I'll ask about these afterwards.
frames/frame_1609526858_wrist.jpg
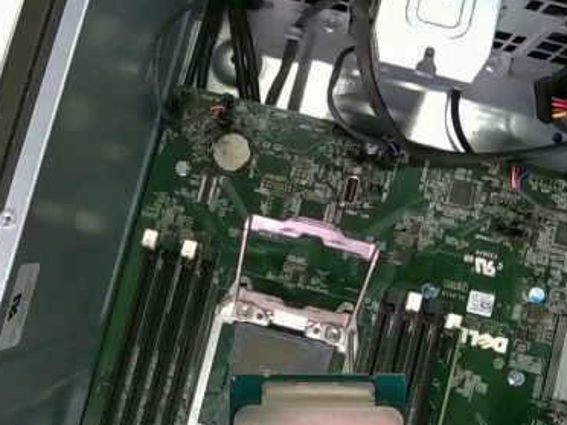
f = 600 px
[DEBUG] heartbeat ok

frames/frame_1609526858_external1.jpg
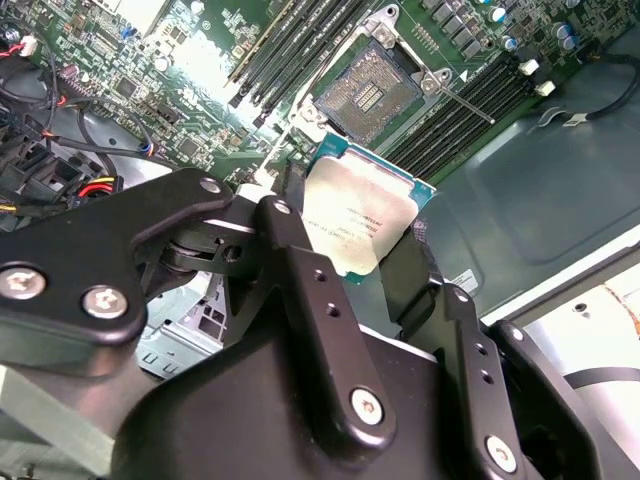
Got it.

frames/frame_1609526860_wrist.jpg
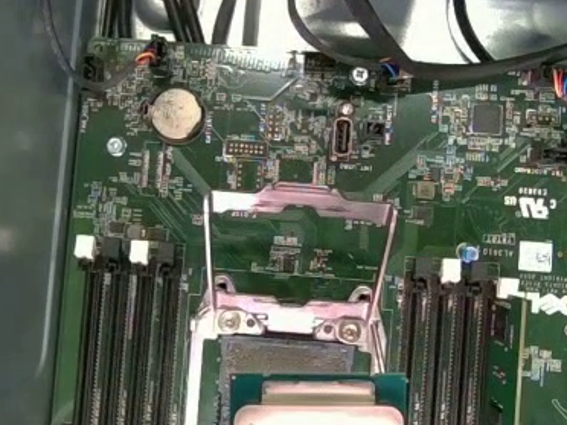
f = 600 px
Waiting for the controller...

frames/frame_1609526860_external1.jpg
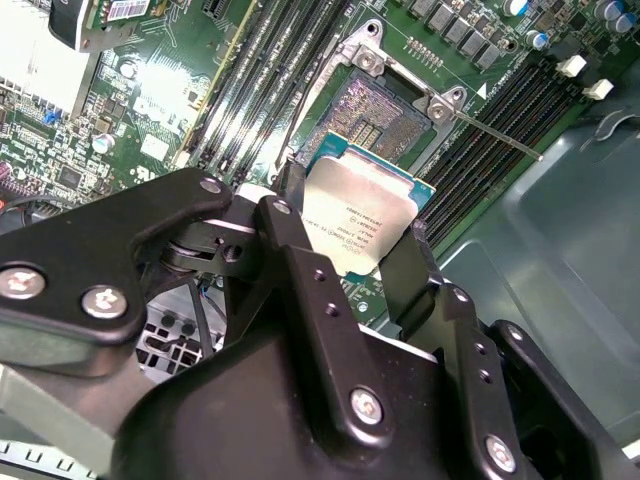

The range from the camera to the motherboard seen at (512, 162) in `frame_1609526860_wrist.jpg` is 23.8 cm.
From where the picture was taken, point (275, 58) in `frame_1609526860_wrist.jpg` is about 24.1 cm away.
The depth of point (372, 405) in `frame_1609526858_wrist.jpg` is 15.5 cm.
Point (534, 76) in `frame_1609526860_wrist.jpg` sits 23.9 cm from the camera.
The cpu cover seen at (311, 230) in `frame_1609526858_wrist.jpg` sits 26.9 cm from the camera.
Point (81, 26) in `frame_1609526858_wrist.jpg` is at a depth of 17.6 cm.
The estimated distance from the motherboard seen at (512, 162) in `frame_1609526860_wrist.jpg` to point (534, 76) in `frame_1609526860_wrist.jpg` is 3.6 cm.
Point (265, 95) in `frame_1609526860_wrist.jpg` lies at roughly 24.0 cm from the camera.
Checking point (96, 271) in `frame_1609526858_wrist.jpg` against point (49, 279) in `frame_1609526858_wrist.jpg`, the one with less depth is point (49, 279) in `frame_1609526858_wrist.jpg`.
